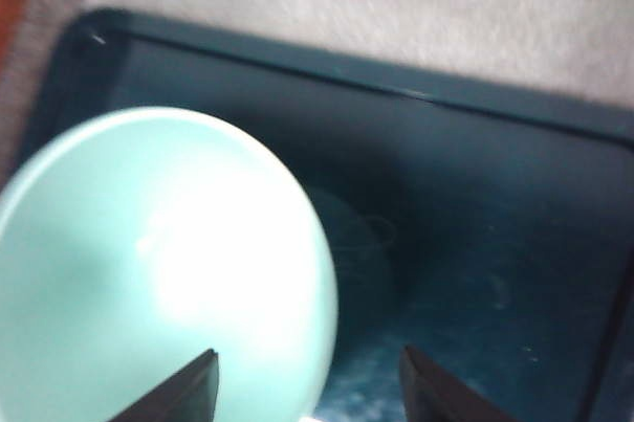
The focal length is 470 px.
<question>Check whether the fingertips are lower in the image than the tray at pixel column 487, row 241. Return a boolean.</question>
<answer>true</answer>
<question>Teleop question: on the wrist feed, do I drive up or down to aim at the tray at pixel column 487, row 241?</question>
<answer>up</answer>
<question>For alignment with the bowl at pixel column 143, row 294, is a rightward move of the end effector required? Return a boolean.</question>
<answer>false</answer>
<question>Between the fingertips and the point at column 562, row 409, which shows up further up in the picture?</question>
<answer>the fingertips</answer>
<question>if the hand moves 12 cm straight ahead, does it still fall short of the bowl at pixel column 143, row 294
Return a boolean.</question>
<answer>false</answer>
